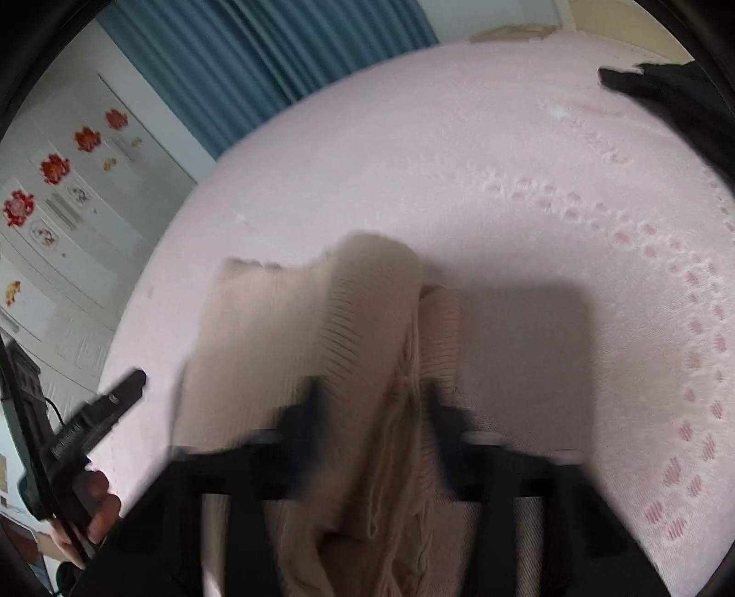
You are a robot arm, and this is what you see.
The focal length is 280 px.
- What's the camera's distance to the spot at pixel 466,352? (in cm) Digits only.
= 17
- I'm checking: the spot at pixel 480,239 further than 39 centimetres from the camera? Yes or no?
= no
- Of the spot at pixel 444,371 and the spot at pixel 428,190, which one is farther from the camera?
= spot at pixel 428,190
